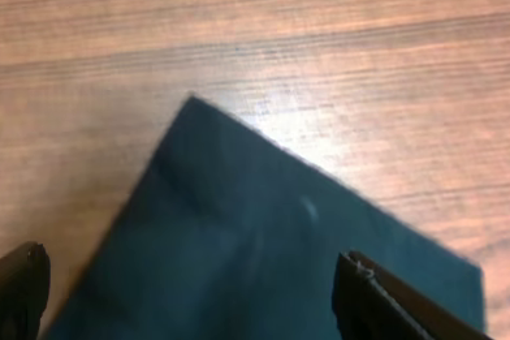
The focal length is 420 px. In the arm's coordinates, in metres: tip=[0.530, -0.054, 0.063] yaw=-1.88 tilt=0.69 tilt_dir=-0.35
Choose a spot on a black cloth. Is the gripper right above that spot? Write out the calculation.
Black cloth: at (210, 274)
Going straight down, the gripper lands at: (187, 246)
Offset right in the picture ≈ 0.008 m
Offset up in the picture ≈ -0.010 m
Picture right, in the arm's axes = (cos(yaw), sin(yaw)) = (cos(-1.88), sin(-1.88)) = (-0.304, -0.953)
Picture up, in the arm's axes = (-sin(yaw), cos(yaw)) = (0.953, -0.304)
Move = offset right * picture right + offset up * picture up = 0.008 * (-0.304, -0.953) + (-0.010) * (0.953, -0.304) = (-0.012, -0.005) m
Goal = tip + move = (0.530, -0.054) + (-0.012, -0.005) = (0.518, -0.059) m
Distance to move = sqrt((-0.012)^2 + (-0.005)^2) = 0.013 m
Lined up (within 0.02 m)? 0.013 < 0.02, so yes
